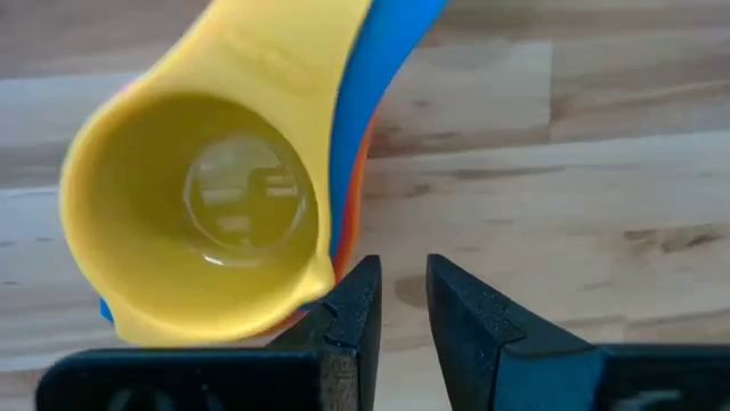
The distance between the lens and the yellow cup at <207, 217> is 0.15 metres.
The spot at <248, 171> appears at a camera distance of 0.15 metres.
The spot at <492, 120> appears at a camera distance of 0.16 metres.
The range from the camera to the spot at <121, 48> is 0.15 metres.
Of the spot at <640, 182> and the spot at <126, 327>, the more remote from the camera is the spot at <640, 182>.
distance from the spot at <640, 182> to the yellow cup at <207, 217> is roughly 0.19 metres
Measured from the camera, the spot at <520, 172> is 0.17 metres away.
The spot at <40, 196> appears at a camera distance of 0.16 metres.
